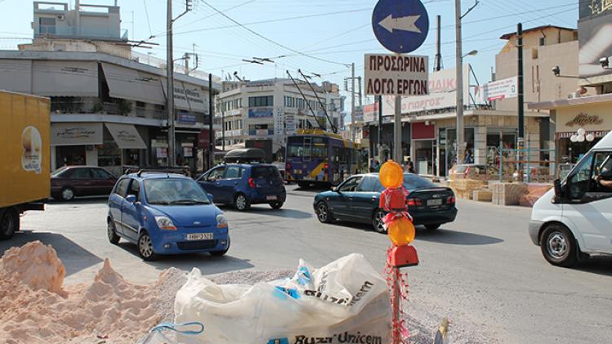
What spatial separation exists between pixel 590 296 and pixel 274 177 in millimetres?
12736

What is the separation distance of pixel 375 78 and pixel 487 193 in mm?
17793

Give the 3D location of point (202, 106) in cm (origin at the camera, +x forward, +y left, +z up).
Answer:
(4640, 913, 575)

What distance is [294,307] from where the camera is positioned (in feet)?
11.6

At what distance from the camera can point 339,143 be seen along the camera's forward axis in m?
30.6

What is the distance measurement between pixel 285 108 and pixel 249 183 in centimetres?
5925

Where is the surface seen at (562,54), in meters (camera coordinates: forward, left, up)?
(37.77, -18.38, 8.43)

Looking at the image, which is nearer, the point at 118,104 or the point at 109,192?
the point at 109,192

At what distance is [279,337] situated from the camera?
3.48m

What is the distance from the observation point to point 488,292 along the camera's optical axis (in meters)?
7.35

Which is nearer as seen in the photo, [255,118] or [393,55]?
[393,55]

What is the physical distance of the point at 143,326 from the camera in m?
5.18

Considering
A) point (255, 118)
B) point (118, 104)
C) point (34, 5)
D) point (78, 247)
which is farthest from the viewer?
point (255, 118)

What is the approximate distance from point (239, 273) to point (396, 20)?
3795 millimetres

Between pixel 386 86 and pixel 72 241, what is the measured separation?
375 inches

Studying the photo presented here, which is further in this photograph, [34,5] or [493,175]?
[34,5]

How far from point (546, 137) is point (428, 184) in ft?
96.5

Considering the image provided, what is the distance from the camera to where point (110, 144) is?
3605cm

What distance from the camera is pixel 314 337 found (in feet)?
11.6

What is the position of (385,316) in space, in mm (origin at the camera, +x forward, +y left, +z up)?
(3740, -563, -1027)

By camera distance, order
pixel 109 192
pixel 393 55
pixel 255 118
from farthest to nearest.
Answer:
pixel 255 118
pixel 109 192
pixel 393 55

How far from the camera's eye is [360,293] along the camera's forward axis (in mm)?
3637

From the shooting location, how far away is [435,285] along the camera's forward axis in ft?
25.4
